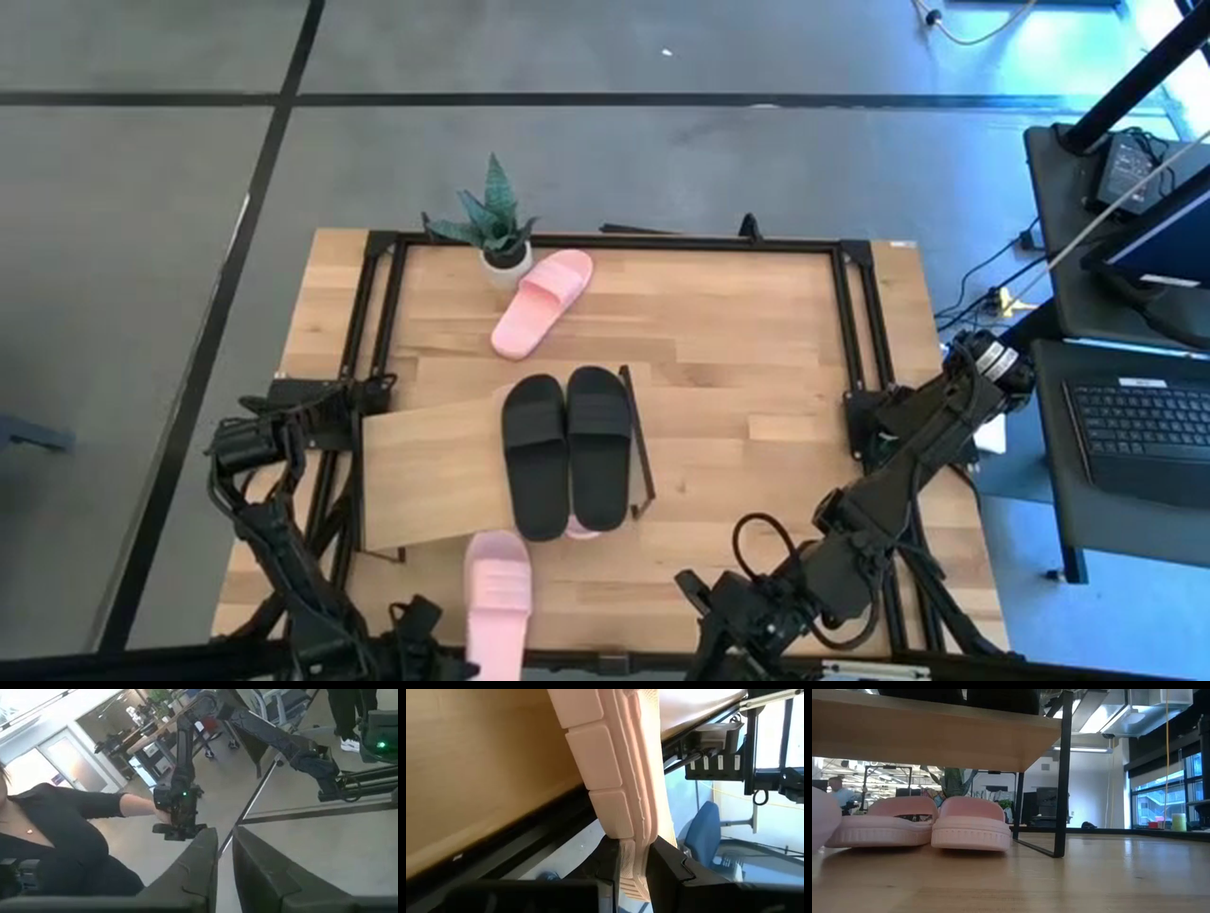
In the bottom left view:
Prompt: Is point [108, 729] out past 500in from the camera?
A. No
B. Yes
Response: A

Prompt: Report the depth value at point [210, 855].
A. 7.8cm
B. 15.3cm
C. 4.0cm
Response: A

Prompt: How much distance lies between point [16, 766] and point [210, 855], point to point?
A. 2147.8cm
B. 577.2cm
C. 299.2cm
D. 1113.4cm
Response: B

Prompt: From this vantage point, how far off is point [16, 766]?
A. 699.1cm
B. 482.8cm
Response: B

